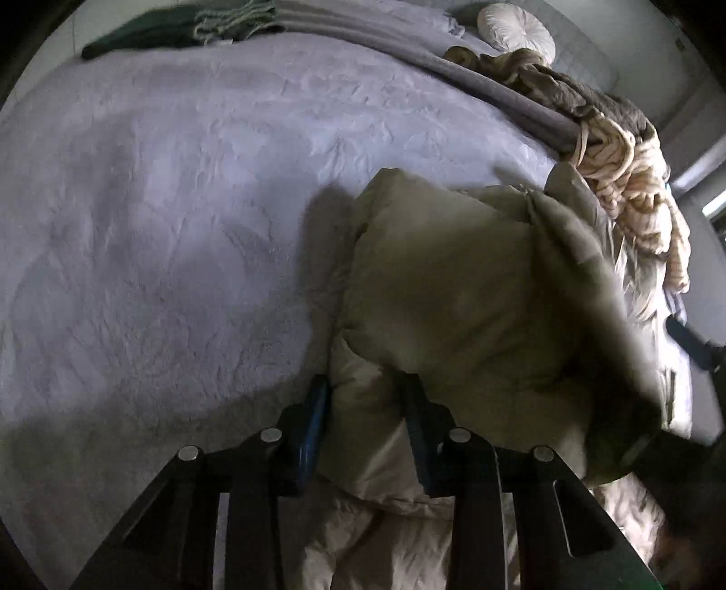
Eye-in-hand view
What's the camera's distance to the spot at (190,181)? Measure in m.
0.124 m
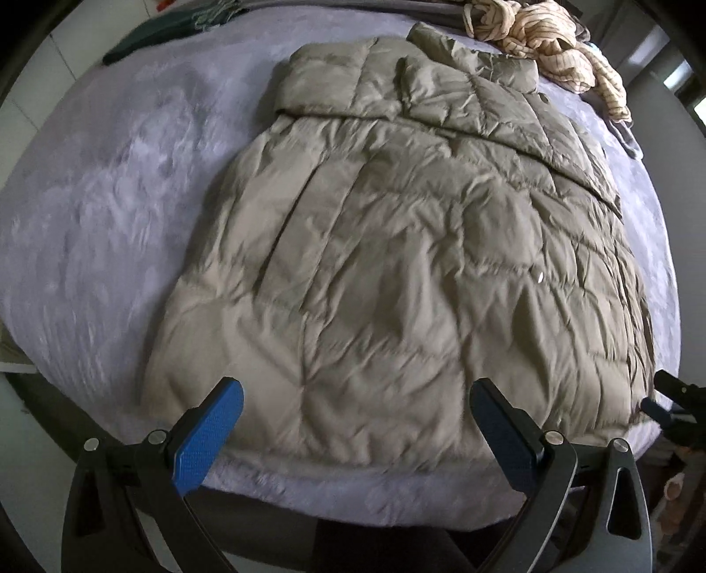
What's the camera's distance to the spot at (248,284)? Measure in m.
0.184 m
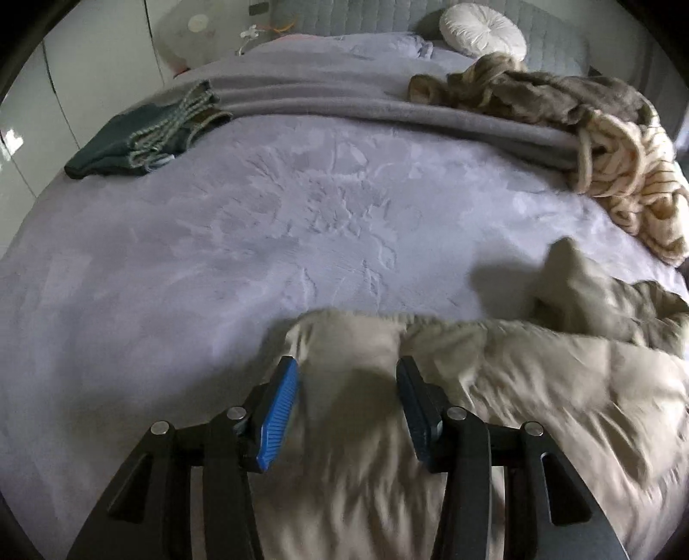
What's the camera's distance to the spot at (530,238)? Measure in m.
0.202 m
